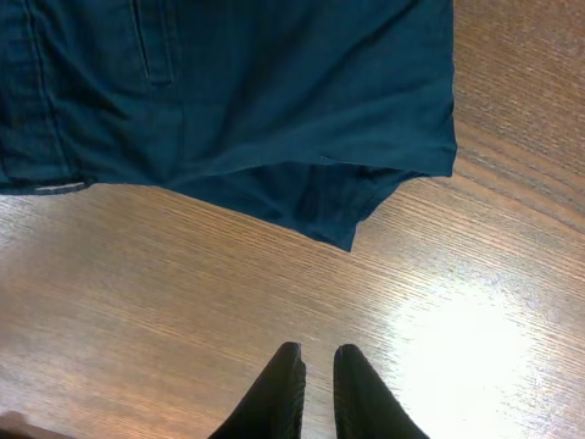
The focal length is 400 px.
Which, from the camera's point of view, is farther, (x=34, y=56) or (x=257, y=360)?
(x=257, y=360)

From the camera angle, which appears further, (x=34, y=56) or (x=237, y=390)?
(x=237, y=390)

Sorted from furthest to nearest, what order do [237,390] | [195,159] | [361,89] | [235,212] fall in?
[237,390], [235,212], [195,159], [361,89]

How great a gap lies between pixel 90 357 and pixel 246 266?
0.14 meters

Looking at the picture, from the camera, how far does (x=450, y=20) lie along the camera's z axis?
200mm

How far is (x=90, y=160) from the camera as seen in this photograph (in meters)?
0.24

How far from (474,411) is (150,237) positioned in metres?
0.26

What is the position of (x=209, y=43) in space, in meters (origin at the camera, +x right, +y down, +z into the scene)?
(-0.044, -0.094, 0.212)

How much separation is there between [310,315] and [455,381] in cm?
11.6

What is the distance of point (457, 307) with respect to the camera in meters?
0.26

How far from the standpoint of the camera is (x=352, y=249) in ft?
0.82

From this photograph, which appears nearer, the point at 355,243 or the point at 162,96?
the point at 162,96

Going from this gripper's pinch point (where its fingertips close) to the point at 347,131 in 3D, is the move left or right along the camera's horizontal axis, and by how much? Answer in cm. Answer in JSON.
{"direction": "right", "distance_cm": 2.5}

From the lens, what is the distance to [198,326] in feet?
0.93

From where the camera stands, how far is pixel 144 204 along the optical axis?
25.5cm

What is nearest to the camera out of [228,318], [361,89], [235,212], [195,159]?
[361,89]

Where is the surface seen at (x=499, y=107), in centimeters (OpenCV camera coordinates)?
(11.5, -6.2, 21.3)

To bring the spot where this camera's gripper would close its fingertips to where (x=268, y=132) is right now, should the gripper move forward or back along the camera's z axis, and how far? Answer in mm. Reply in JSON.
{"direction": "forward", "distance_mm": 124}

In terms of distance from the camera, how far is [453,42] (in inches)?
8.06

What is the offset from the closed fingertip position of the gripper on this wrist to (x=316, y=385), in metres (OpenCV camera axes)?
(0.012, 0.087, 0.194)

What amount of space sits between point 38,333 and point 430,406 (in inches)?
11.53

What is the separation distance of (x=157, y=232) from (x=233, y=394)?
0.14 m

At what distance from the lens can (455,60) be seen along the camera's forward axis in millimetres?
208

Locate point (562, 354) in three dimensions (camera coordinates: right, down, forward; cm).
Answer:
(18.6, 9.3, 26.0)

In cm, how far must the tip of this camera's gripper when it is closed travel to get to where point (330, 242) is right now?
15.3

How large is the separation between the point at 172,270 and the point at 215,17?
157mm

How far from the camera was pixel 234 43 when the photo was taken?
211mm
